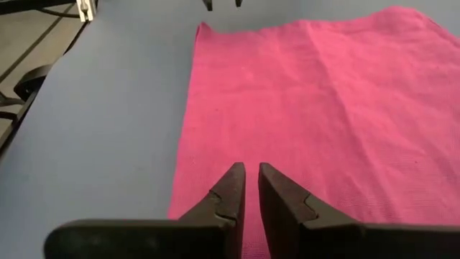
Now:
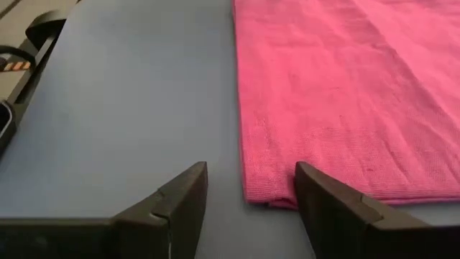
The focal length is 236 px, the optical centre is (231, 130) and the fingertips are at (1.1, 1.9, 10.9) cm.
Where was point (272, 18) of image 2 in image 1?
[227, 61]
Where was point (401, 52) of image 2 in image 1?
[343, 92]
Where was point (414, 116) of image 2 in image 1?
[342, 165]
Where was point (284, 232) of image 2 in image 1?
out of view
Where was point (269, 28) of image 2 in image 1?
[222, 72]
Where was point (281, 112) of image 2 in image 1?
[216, 166]
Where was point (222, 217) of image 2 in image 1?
out of view
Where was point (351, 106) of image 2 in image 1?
[285, 155]
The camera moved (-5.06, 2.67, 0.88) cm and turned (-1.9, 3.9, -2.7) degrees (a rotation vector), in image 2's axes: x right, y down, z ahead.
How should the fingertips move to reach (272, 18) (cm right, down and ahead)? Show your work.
Same point in image 1: (227, 61)
Lens distortion: small
With the camera's turn undone = (227, 61) rotated by (1.9, -3.9, 2.7) degrees = (214, 52)
Disparity in x = 214 − 272 = -58 px
Pixels from centre = 214 − 231 = -17 px
Depth = (focal length × move right − pixels from centre × move ahead) ÷ disparity = (236 × (-5.06) − (-17) × 0.88) ÷ (-58) = (-1194.16 − (-14.96)) ÷ (-58) = -1179.2 ÷ (-58) = 20.3 cm
Right of the camera = (x − centre x) × depth ÷ focal length = (272 − 231) × 20.3 ÷ 236 = 3.5 cm
Down from the camera = (y − centre y) × depth ÷ focal length = (18 − 130) × 20.3 ÷ 236 = -9.6 cm
From the fingertips = (right, down, depth) − fingertips = (3.5, -9.6, 20.3) − (1.1, 1.9, 10.9) = (2.4, -11.5, 9.4) cm
Between the fingers? no
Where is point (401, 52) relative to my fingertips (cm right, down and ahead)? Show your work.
Same point in image 1: (343, 92)
Lens distortion: small
With the camera's turn undone = (343, 92) rotated by (1.9, -3.9, 2.7) degrees = (326, 90)
Disparity in x = 326 − 401 = -75 px
Pixels from centre = 326 − 231 = 95 px
Depth = (focal length × move right − pixels from centre × move ahead) ÷ disparity = (236 × (-5.06) − 95 × 0.88) ÷ (-75) = (-1194.16 − 83.6) ÷ (-75) = -1277.76 ÷ (-75) = 17.0 cm
Right of the camera ≈ 12.5 cm
Down from the camera ≈ -5.7 cm
From the fingertips = (right, down, depth) − fingertips = (12.5, -5.7, 17.0) − (1.1, 1.9, 10.9) = (11.4, -7.6, 6.1) cm
Between the fingers? no
